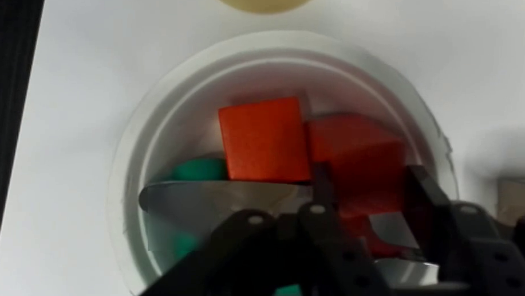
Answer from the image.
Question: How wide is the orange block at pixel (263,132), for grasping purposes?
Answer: ~4 centimetres

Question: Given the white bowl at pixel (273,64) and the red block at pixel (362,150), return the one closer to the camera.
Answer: the red block

